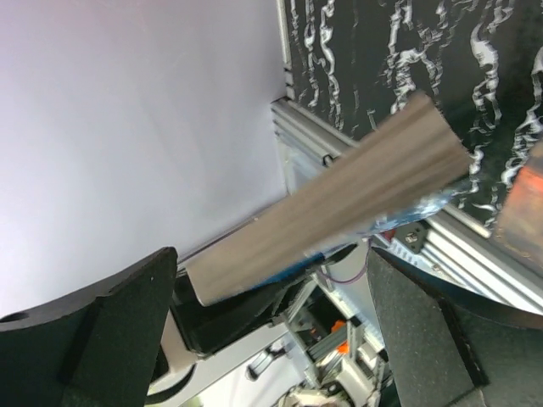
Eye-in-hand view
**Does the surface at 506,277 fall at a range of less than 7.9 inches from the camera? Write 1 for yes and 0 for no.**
0

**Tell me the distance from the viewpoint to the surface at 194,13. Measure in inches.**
20.2 inches.

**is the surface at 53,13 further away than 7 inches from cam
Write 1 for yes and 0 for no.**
1

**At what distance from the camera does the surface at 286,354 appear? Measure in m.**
3.238 metres.

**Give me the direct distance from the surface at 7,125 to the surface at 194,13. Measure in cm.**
32.0 centimetres.

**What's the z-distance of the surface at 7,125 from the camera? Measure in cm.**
47.0 centimetres.

